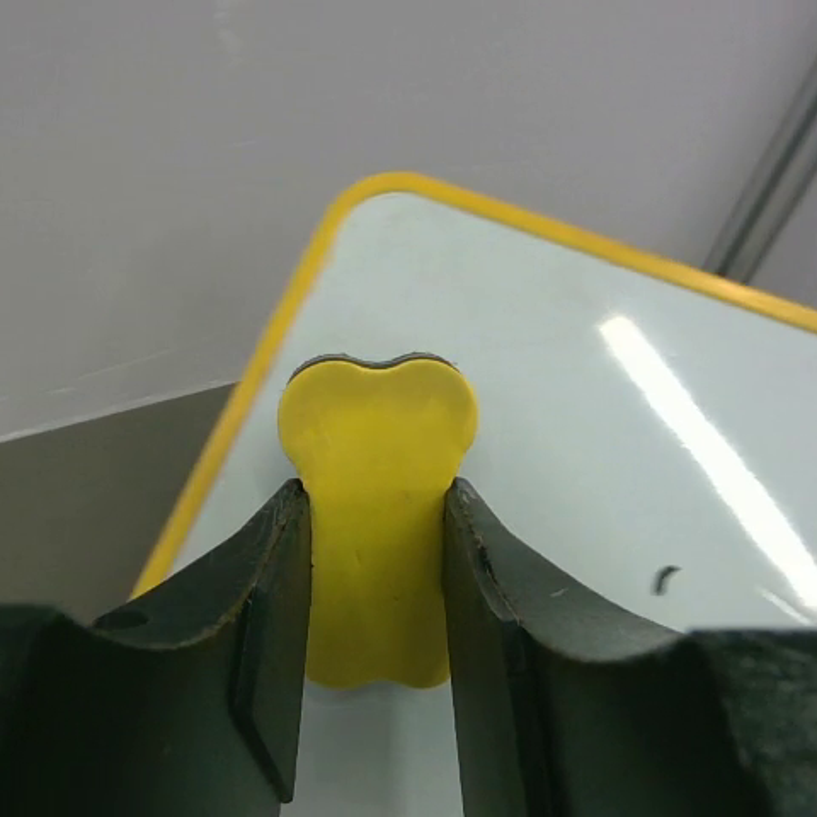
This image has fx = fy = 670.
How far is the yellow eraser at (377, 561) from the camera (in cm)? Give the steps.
True size ≈ 6.6 cm
Opposite edges: (377, 365), (377, 679)
Size in pixels = 679 − 365 = 314 px
Depth = focal length × true size / size in pixels = 670 × 6.6 / 314 = 14.1 cm
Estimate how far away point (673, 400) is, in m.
0.16
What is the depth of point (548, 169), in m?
0.37
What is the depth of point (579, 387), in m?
0.16
